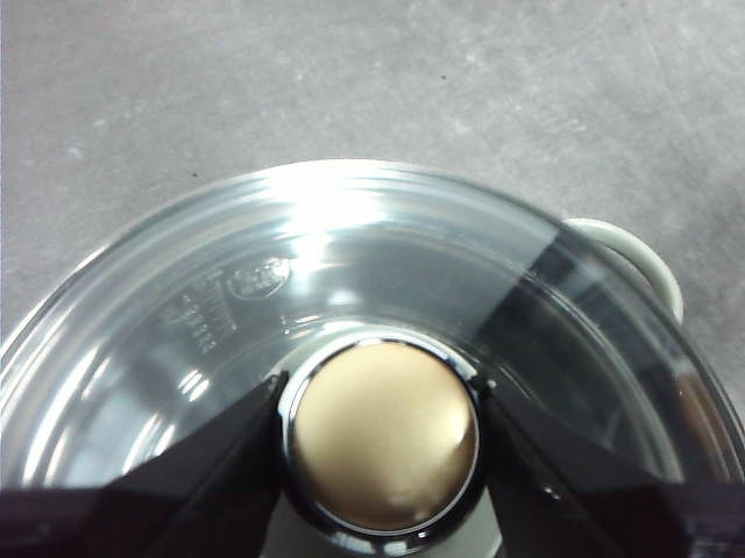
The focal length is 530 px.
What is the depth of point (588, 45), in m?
0.485
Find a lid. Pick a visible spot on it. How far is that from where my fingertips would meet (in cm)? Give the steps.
Where the fingertips would meet: at (381, 386), depth ≈ 13.3 cm
Lid: at (283, 260), depth ≈ 19.5 cm
Forward = object depth - fingertip depth = 19.5 - 13.3 = 6.2 cm
Right of the fingertips ≈ -3.6 cm
Down from the fingertips ≈ -3.4 cm
Straight-line distance = √(forward² + right² + down²) = √(6.2² + (-3.6)² + (-3.4)²) = 7.9 cm
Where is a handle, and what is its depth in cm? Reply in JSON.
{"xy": [614, 237], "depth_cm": 23.8}
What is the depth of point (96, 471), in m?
0.176
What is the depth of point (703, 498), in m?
0.055
